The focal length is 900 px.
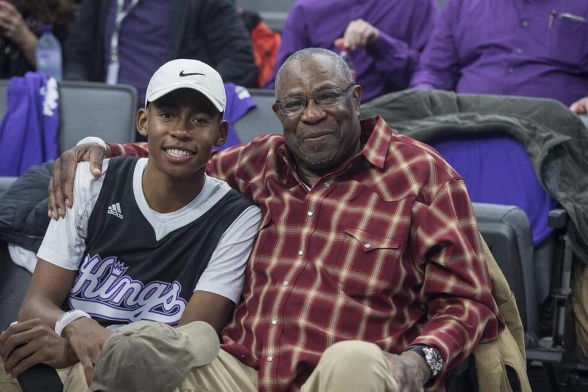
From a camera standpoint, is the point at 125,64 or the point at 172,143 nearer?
the point at 172,143

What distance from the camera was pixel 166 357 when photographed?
7.12ft

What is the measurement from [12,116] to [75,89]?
0.32 meters

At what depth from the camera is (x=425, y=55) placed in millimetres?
4359

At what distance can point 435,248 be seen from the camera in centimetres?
241

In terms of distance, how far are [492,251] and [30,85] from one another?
221 centimetres

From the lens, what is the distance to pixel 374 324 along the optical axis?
7.94ft

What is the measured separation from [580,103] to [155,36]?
2.11m

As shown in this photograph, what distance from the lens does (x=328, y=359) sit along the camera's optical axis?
2.02 metres

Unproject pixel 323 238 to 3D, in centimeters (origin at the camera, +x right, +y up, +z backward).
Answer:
(8, -12, -253)

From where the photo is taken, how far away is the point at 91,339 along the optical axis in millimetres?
2348

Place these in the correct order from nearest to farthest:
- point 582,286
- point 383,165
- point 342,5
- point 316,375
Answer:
point 316,375 → point 383,165 → point 582,286 → point 342,5

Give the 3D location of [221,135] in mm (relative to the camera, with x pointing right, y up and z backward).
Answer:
(-215, 178, -2678)

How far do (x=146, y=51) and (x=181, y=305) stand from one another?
7.55 feet

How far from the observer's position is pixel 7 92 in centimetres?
402

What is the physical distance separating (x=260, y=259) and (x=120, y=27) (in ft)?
7.95

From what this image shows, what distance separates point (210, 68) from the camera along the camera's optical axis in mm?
2654

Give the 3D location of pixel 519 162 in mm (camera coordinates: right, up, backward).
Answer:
(842, 124, -3383)

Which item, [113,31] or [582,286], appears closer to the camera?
[582,286]

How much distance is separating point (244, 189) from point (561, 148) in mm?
1251

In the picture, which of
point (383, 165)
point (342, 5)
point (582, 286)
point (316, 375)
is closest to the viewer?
point (316, 375)

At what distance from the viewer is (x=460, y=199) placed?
2.46 m
